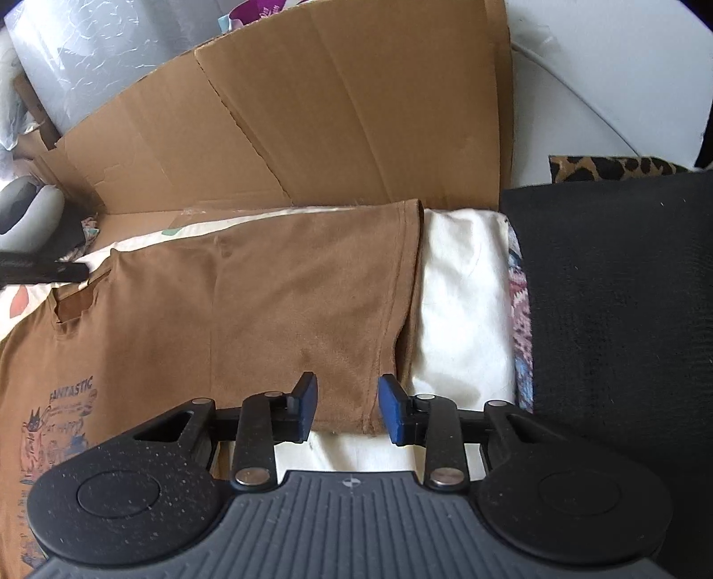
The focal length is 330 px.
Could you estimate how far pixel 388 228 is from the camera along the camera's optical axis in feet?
0.855

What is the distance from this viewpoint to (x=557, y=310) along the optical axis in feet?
0.336

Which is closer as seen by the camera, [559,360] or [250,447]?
[250,447]

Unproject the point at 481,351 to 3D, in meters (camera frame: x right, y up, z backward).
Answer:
(0.078, -0.029, -0.196)

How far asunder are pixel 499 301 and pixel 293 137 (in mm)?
217

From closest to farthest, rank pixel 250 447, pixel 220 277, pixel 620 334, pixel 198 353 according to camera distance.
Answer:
pixel 250 447 → pixel 620 334 → pixel 198 353 → pixel 220 277

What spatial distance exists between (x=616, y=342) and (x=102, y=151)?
62.7 centimetres

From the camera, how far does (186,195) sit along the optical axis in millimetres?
403

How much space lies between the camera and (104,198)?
19.15 inches

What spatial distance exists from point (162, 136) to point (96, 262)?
0.224 m

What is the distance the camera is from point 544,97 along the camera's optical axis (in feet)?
0.576

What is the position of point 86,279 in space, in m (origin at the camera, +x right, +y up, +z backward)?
(-0.403, 0.040, -0.372)

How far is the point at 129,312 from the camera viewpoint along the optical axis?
29.8 cm

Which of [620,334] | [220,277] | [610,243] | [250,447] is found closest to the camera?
[250,447]

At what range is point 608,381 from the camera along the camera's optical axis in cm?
8.5

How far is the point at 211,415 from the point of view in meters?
0.081

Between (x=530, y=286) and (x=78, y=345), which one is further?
(x=78, y=345)

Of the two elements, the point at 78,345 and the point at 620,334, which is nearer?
the point at 620,334

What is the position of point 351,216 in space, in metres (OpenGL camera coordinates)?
(-0.005, 0.077, -0.279)

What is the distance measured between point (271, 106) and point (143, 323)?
0.237 meters

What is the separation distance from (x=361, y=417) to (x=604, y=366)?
0.440 ft

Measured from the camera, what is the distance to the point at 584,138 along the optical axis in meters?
0.184

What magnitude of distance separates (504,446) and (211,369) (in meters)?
0.221
